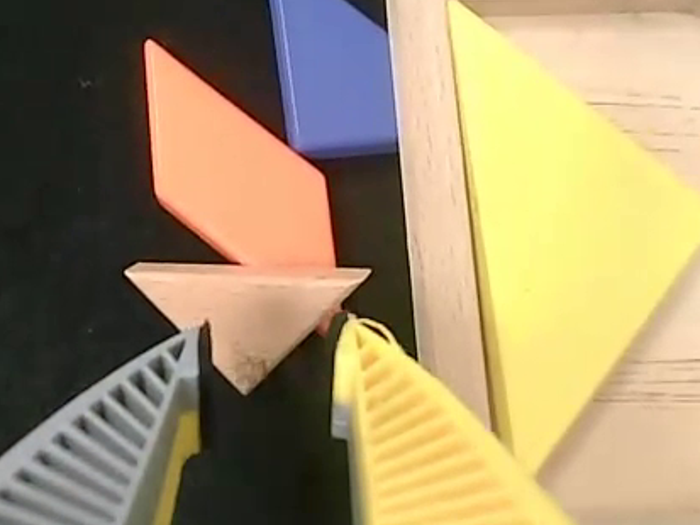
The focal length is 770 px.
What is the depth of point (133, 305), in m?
0.16
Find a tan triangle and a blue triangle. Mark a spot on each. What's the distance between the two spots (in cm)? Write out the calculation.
Tan triangle: pixel (261, 310), depth ≈ 14.6 cm
Blue triangle: pixel (333, 60), depth ≈ 16.6 cm
Difference across the image ≈ 5.4 cm
Depth difference = 16.6 − 14.6 = 2.0 cm
Straight-line distance = √(difference across the image² + depth difference²) = √(5.4² + 2.0²) = 5.8 cm
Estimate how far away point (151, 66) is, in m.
0.16
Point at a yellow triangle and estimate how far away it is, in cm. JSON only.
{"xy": [585, 226], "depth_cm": 15.1}
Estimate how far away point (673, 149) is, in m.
0.16
